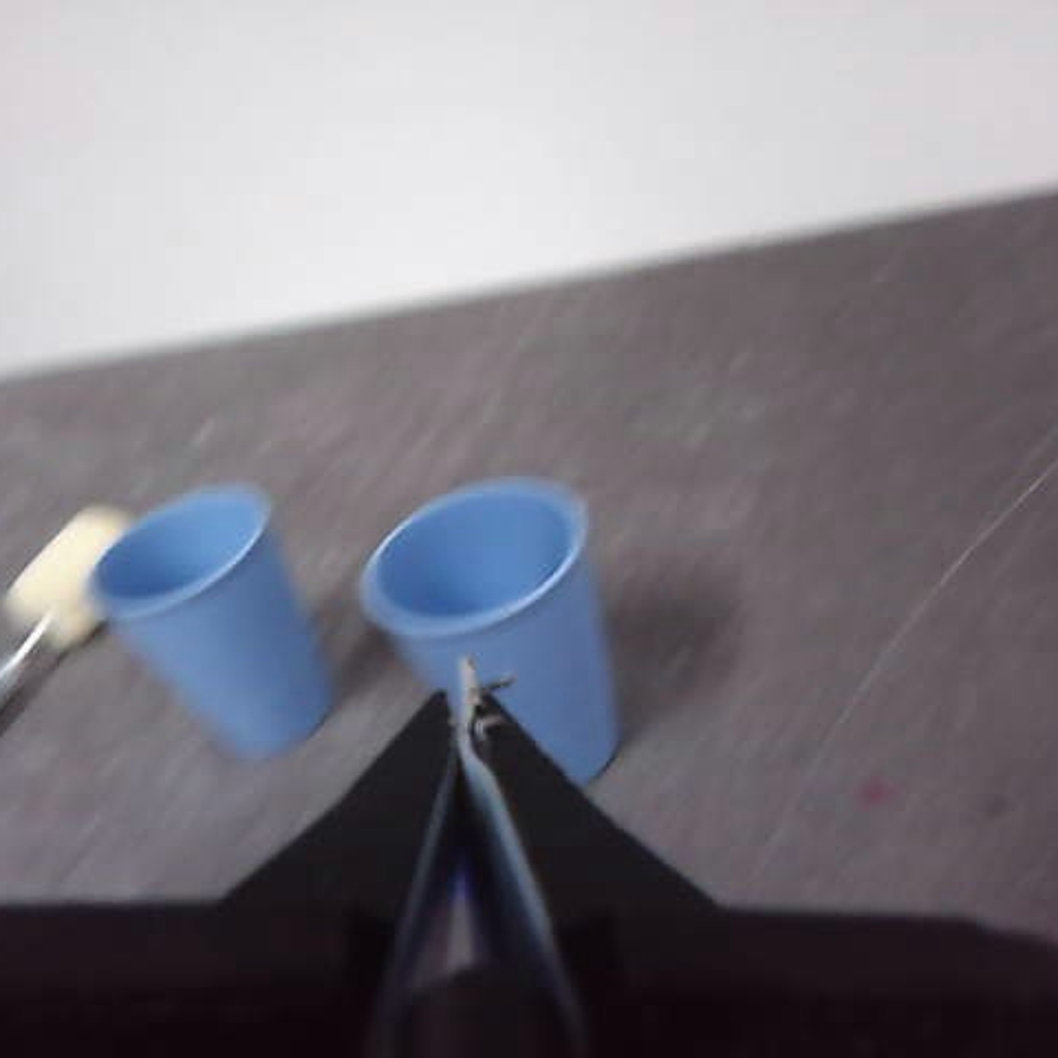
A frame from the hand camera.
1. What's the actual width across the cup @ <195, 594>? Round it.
roughly 7 centimetres
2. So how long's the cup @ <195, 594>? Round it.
roughly 12 centimetres
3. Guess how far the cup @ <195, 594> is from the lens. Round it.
roughly 40 centimetres
